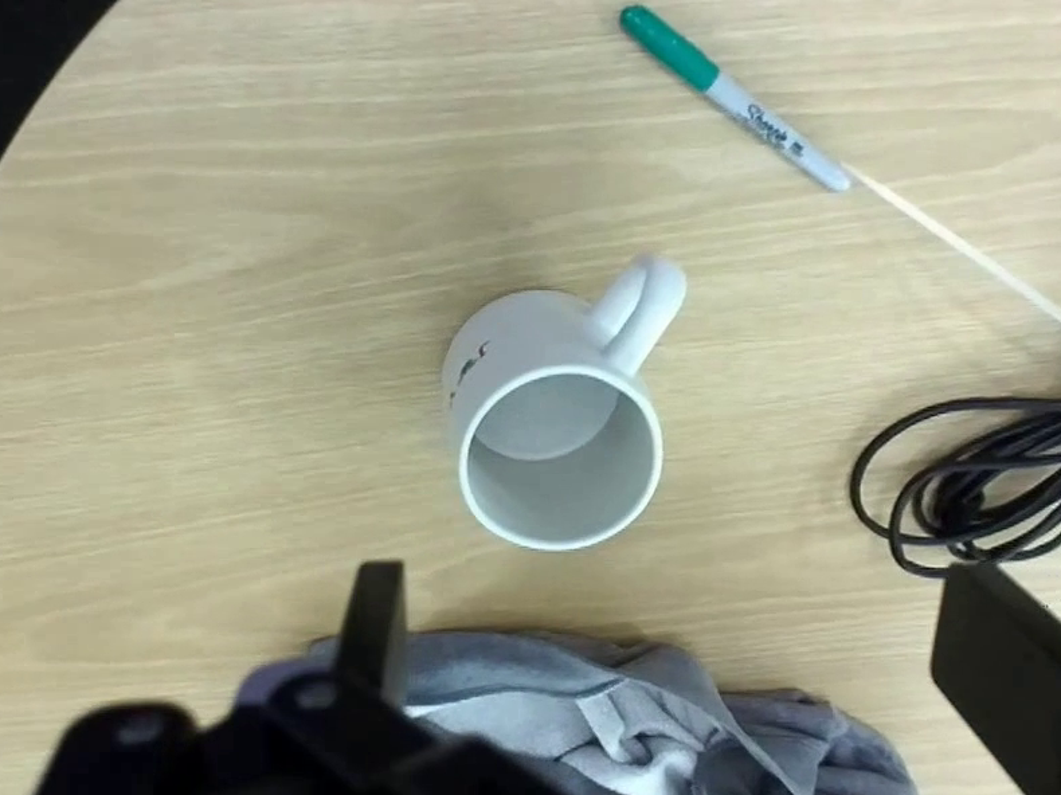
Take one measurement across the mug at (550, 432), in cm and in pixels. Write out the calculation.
Actual size ≈ 12.8 cm
Endpoints: (534, 549), (569, 294)
Size in pixels = √((569 − 534)² + (549 − 294)²) = 257 px
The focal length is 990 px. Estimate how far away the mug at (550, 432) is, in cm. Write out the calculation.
Distance from the camera = focal length × actual size ÷ size in pixels = 990 × 12.8 ÷ 257 = 49.3 cm
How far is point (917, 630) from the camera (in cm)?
61.1
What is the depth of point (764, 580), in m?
0.59
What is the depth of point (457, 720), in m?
0.60
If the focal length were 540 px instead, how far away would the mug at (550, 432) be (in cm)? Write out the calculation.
Distance from the camera = focal length × actual size ÷ size in pixels = 540 × 12.8 ÷ 257 = 26.9 cm
